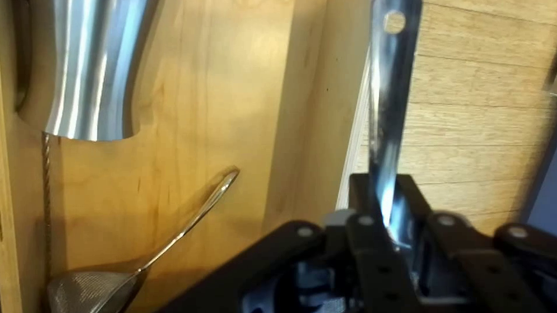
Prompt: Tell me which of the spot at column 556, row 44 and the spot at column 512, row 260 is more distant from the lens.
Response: spot at column 556, row 44

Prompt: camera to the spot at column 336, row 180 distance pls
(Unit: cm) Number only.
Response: 38.5

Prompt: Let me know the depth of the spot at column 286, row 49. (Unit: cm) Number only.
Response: 40.1

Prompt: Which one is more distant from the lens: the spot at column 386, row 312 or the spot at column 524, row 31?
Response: spot at column 524, row 31

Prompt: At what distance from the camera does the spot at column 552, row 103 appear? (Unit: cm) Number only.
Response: 143.4

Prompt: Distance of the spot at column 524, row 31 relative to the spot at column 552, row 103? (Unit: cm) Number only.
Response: 32.7

